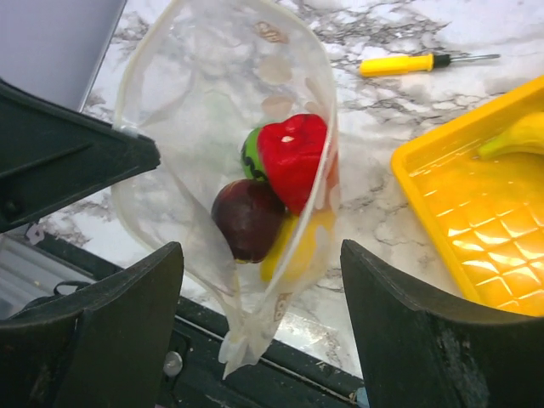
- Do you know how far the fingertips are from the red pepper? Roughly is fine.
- 154mm
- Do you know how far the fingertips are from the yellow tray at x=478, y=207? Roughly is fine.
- 295mm
